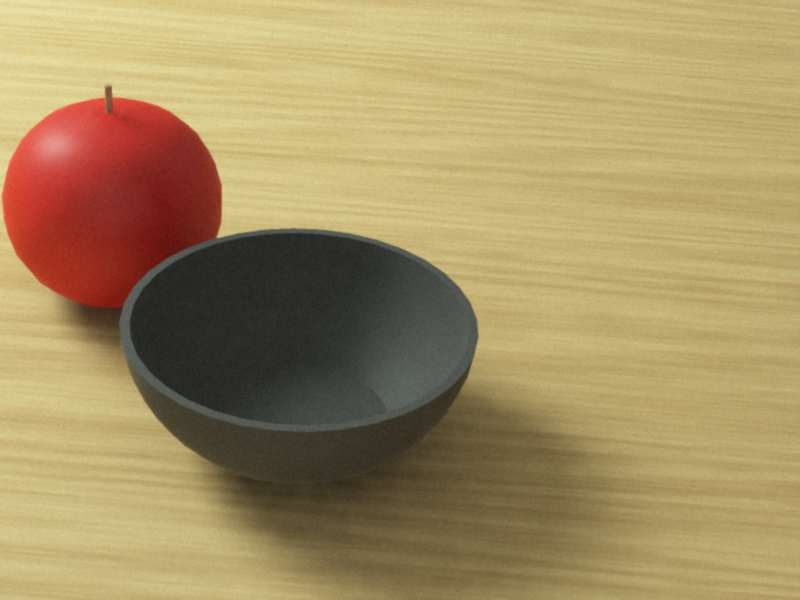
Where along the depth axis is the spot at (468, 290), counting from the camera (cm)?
approximately 57.4 centimeters
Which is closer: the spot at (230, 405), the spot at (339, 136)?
the spot at (230, 405)
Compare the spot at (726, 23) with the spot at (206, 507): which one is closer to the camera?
the spot at (206, 507)
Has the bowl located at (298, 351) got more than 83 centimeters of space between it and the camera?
no
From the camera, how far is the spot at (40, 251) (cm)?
approximately 51.7 centimeters
